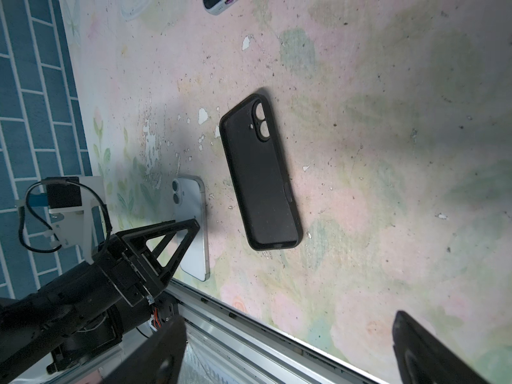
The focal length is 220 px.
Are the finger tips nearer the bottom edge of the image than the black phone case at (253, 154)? Yes.
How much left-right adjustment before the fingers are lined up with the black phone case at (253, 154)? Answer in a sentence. To line the gripper up with the black phone case at (253, 154), it needs to move 32 millimetres to the left.
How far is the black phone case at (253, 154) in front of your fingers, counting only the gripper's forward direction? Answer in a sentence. Ignoring sideways offset, the black phone case at (253, 154) is ahead of the fingertips along the gripper's axis by 176 millimetres.
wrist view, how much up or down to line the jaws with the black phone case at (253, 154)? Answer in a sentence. The up/down offset of the black phone case at (253, 154) from the tool axis, in the gripper's own frame, is 23 millimetres up.
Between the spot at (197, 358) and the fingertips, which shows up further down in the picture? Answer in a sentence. The spot at (197, 358) is further down in the picture.
